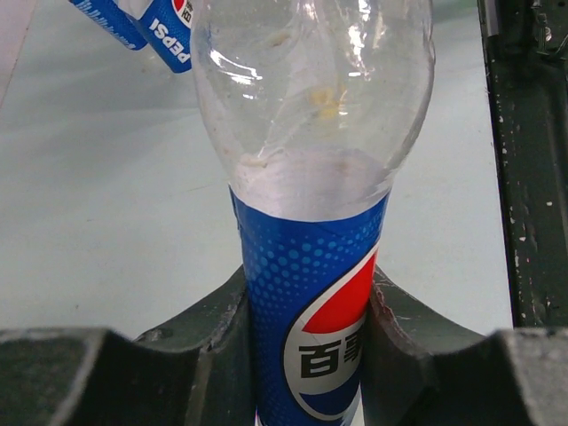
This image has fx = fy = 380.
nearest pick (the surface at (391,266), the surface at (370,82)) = The surface at (370,82).
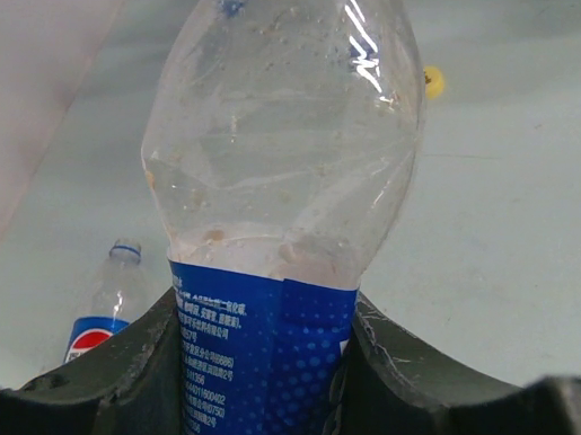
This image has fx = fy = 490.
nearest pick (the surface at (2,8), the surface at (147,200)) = The surface at (147,200).
